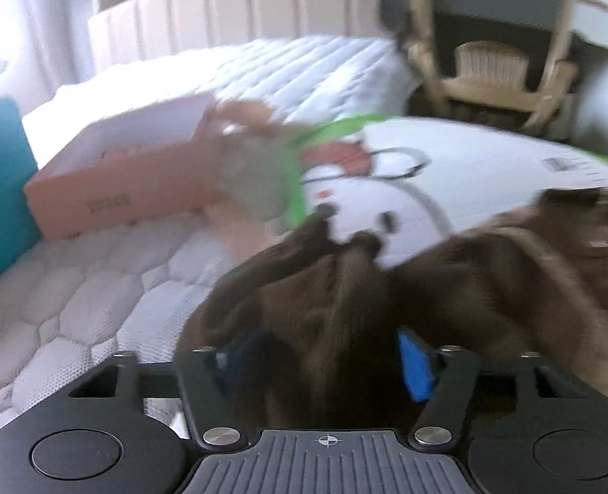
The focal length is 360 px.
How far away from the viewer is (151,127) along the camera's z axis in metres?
0.40

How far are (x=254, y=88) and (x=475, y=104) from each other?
23.48 inches

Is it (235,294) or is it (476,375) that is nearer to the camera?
(476,375)

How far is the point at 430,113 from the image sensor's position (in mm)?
893

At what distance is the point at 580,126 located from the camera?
1.31 meters

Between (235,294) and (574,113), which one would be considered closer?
(235,294)

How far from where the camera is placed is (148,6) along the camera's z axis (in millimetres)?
1211

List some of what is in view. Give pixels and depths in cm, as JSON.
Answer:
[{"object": "pink cardboard box", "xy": [124, 182], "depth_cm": 30.0}, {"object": "quilted mattress", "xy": [86, 313], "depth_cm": 23.6}, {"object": "dark brown sleeve", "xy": [326, 292], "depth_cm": 14.9}]

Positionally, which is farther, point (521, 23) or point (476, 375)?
point (521, 23)

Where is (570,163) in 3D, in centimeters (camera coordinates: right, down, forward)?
(25.9, -8.3, 27.6)

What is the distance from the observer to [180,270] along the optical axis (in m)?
0.26

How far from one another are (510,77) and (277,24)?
2.757 feet

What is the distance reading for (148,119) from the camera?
0.41m

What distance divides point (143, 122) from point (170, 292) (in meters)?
0.27

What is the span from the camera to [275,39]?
1.19m

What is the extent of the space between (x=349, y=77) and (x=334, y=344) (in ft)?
1.97

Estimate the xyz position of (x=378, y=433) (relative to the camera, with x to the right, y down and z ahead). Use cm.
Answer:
(1.4, 3.6, 6.1)

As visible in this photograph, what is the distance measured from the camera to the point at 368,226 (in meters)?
0.25
